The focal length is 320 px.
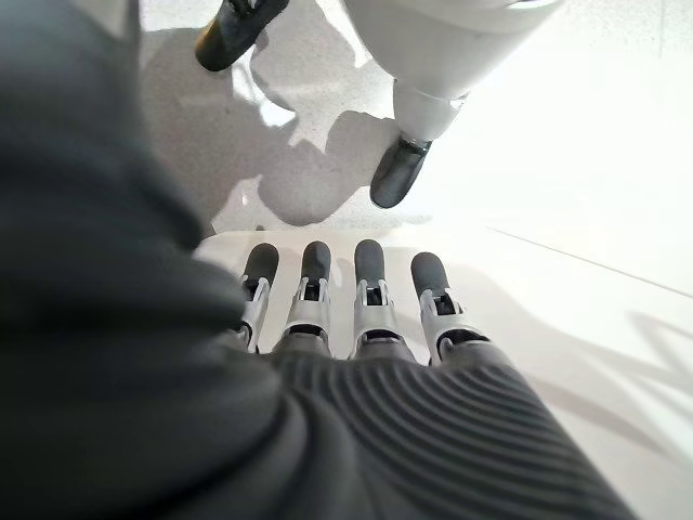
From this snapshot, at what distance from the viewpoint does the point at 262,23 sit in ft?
1.684

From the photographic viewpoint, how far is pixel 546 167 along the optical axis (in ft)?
1.795

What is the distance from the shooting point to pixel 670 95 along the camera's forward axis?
1.662 feet

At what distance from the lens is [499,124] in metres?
0.543

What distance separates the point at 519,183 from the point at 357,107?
304 millimetres

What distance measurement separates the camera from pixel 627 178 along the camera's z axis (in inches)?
20.94

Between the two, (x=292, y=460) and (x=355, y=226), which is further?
(x=355, y=226)

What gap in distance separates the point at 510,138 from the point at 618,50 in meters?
0.205

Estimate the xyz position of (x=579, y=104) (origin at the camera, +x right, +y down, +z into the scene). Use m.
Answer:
(0.425, -0.256, 0.524)

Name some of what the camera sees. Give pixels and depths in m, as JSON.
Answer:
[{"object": "pale floor", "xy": [586, 161], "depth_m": 0.538}]

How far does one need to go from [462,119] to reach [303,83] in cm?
27.4

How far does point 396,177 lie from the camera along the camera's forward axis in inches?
21.07

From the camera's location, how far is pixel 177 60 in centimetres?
56.3

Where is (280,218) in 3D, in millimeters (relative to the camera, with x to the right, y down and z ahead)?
(-69, -80, 589)

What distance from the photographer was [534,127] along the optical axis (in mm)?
538

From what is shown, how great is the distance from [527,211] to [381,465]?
0.631 metres

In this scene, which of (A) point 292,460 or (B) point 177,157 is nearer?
(A) point 292,460
